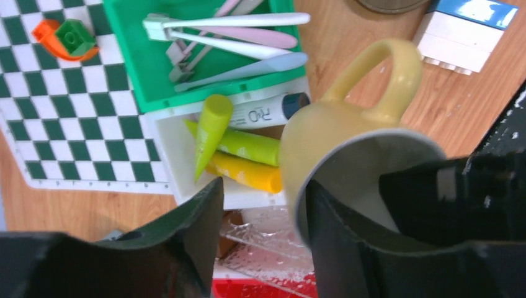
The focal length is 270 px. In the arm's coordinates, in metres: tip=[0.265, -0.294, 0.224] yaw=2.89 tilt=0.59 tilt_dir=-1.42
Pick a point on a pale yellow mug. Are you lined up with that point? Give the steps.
Pale yellow mug: pixel (371, 149)
Going straight down, the gripper lands at: (307, 111)
Offset right in the picture ≈ 0.059 m
Offset up in the picture ≈ 0.013 m (measured in the arm's xy plane; from this camera angle, the point appears below the landing spot)
Picture right, in the arm's axes = (cos(yaw), sin(yaw)) = (cos(2.89), sin(2.89)) = (-0.969, 0.249)
Picture up, in the arm's axes = (-sin(yaw), cos(yaw)) = (-0.249, -0.969)
Move = offset right × picture right + offset up × picture up = 0.059 × (-0.969, 0.249) + 0.013 × (-0.249, -0.969) = (-0.060, 0.002) m
Target = tip + move = (0.265, -0.294) + (-0.060, 0.002) = (0.205, -0.292) m
Distance to move = √((-0.060)² + 0.002²) = 0.060 m
Lined up (within 0.02 m)? 0.060 ≥ 0.02, so no
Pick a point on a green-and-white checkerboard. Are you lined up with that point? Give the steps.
Green-and-white checkerboard: pixel (75, 131)
Going straight down, the gripper lands at: (307, 111)
Offset right in the picture ≈ -0.366 m
Offset up in the picture ≈ -0.053 m
Picture right, in the arm's axes = (cos(yaw), sin(yaw)) = (cos(2.89), sin(2.89)) = (-0.969, 0.249)
Picture up, in the arm's axes = (-sin(yaw), cos(yaw)) = (-0.249, -0.969)
Move = offset right × picture right + offset up × picture up = -0.366 × (-0.969, 0.249) + (-0.053) × (-0.249, -0.969) = (0.368, -0.040) m
Target = tip + move = (0.265, -0.294) + (0.368, -0.040) = (0.633, -0.334) m
Distance to move = √(0.368² + (-0.040)²) = 0.370 m
Lined up (within 0.02 m)? 0.370 ≥ 0.02, so no
